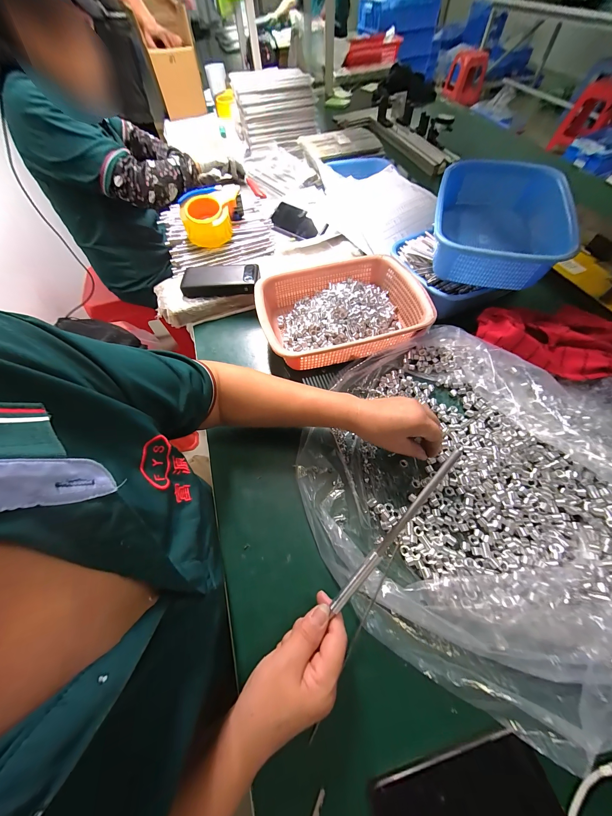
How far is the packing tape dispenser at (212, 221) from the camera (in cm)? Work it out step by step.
Endpoints: (213, 192), (212, 249)
True size ≈ 13.0 cm
Size in the image = √((213 − 212)² + (249 − 192)²) = 57 px
Focal length ≈ 260 px
Depth = focal length × true size ÷ size in the image = 260 × 13.0 ÷ 57 = 59.3 cm
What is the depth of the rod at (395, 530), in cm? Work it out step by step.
Endpoints: (459, 450), (330, 615)
True size ≈ 20.7 cm
Size in the image = √((459 − 330)² + (615 − 450)²) = 209 px
Depth = focal length × true size ÷ size in the image = 260 × 20.7 ÷ 209 = 25.8 cm
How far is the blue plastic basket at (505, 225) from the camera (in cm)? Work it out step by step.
Endpoints: (433, 227), (579, 227)
True size ≈ 26.4 cm
Size in the image = 579 − 433 = 146 px
Depth = focal length × true size ÷ size in the image = 260 × 26.4 ÷ 146 = 47.0 cm
